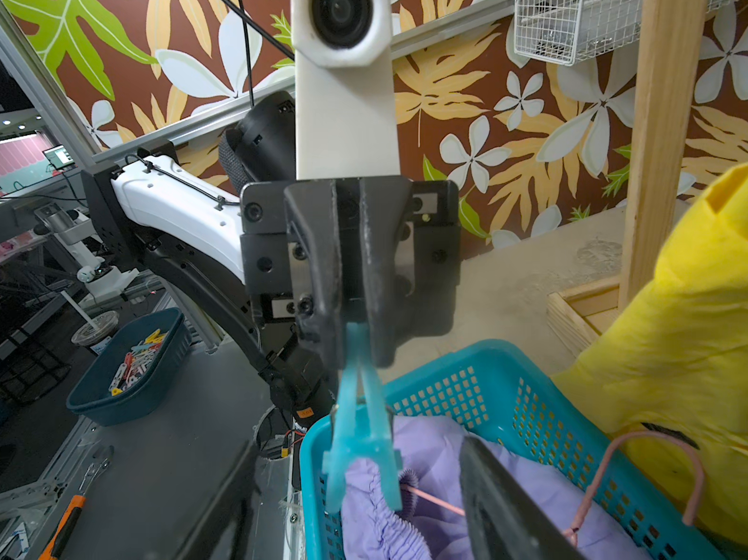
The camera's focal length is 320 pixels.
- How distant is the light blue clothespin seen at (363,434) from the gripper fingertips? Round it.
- Close to 1 cm.
